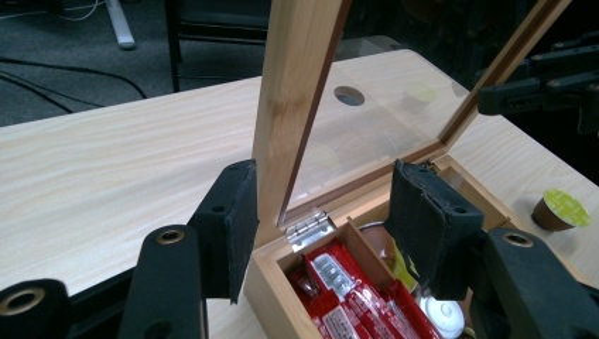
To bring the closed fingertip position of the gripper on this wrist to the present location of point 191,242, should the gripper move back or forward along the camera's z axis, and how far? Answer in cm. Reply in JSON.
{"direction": "back", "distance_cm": 4.7}

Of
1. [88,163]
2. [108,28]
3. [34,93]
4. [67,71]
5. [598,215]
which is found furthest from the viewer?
[108,28]

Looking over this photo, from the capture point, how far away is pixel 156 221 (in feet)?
0.921

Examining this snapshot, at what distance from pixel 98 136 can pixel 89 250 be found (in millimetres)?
135

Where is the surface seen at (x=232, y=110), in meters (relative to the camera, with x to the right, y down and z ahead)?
(-0.087, -0.076, 0.398)

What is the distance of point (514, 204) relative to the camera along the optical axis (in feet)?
1.306

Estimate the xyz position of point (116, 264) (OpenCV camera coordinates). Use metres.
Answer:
(-0.150, 0.078, 0.250)

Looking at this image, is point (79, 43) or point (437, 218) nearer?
point (437, 218)

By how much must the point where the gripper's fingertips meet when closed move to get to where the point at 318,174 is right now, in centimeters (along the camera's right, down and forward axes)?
(0.4, -0.4, 10.0)

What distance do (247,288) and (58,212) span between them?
18.1 centimetres

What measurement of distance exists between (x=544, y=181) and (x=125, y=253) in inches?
21.13

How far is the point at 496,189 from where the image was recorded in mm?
408

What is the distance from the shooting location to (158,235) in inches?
2.68

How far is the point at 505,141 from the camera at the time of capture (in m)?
0.486

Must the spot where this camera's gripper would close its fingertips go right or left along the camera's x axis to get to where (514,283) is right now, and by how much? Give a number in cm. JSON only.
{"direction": "right", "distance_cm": 2.9}

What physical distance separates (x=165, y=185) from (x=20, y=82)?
1298 mm

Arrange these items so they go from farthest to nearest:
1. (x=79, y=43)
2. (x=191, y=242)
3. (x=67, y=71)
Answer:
1. (x=79, y=43)
2. (x=67, y=71)
3. (x=191, y=242)

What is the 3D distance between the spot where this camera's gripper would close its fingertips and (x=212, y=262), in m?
0.051

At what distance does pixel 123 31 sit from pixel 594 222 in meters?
1.789

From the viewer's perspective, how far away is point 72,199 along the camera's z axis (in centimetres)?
27.7

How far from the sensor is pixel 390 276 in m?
0.214

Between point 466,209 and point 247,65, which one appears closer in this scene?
point 466,209

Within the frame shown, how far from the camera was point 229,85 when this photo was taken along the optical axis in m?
0.431

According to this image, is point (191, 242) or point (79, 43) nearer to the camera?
point (191, 242)

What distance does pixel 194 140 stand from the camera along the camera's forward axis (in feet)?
1.157

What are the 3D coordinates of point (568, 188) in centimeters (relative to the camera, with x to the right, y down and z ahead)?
(39.1, 2.7, 44.2)

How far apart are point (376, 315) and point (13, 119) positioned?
4.531 ft
